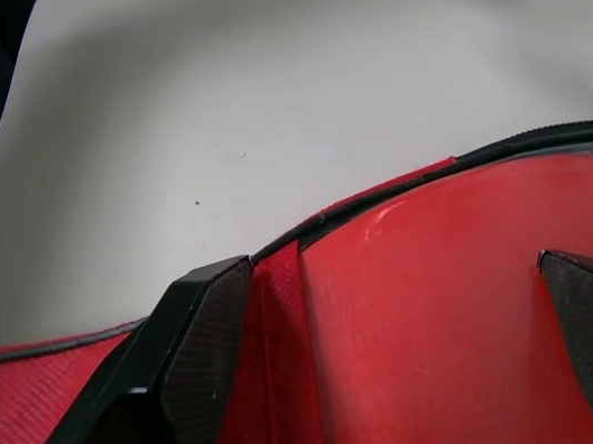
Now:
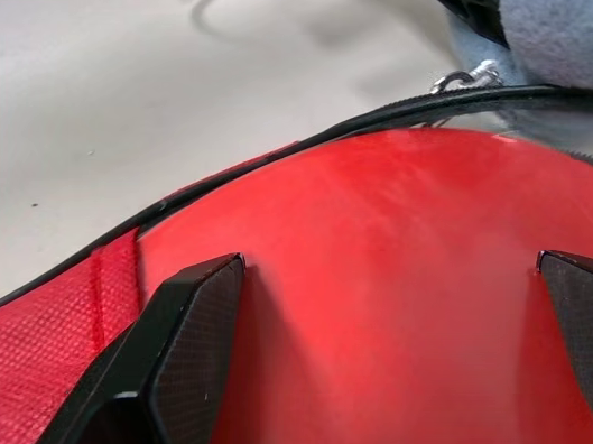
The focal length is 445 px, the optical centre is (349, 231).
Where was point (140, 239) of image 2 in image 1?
[303, 253]
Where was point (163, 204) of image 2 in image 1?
[321, 218]
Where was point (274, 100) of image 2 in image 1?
[413, 117]
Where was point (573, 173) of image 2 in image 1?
out of view
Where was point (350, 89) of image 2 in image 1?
[491, 111]
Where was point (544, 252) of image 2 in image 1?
on the gripper
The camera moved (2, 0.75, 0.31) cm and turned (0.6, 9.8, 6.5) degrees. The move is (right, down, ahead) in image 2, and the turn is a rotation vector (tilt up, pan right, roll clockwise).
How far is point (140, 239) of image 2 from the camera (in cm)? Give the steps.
In image 1: (303, 253)
Lens distortion: small
With the camera's turn undone = (303, 253) rotated by (-0.6, -9.8, -6.5) degrees = (227, 268)
Disparity in x = 227 − 140 = 87 px
Pixels from centre = 227 − 349 = -122 px
Depth = (focal length × move right − pixels from centre × move ahead) / disparity = (445 × 2 − (-122) × 0.31) / 87 = (890 − (-37.82)) / 87 = 927.82 / 87 = 10.7 cm
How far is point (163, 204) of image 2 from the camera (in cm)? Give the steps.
In image 1: (321, 218)
Lens distortion: small
With the camera's turn undone = (321, 218) rotated by (-0.6, -9.8, -6.5) degrees = (242, 230)
Disparity in x = 242 − 163 = 79 px
Pixels from centre = 242 − 349 = -107 px
Depth = (focal length × move right − pixels from centre × move ahead) / disparity = (445 × 2 − (-107) × 0.31) / 79 = (890 − (-33.17)) / 79 = 923.17 / 79 = 11.7 cm
